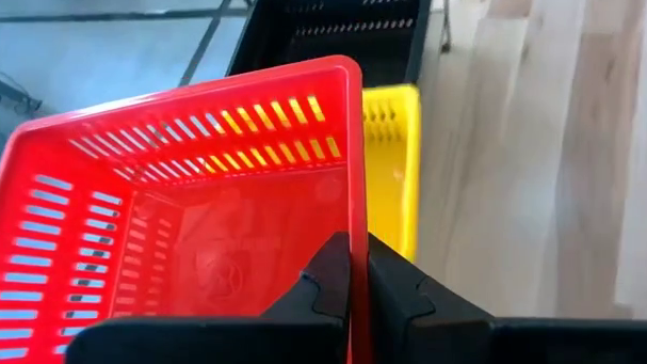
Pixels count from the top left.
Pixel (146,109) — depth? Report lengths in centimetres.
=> Approximately 13.8 cm
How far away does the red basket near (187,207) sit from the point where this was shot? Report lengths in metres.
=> Approximately 0.175 m
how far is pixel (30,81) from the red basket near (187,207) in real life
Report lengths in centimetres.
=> Approximately 336.6 cm
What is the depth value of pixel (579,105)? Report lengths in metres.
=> Approximately 0.283 m
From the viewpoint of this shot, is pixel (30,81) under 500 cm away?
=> Yes
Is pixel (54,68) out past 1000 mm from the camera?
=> Yes
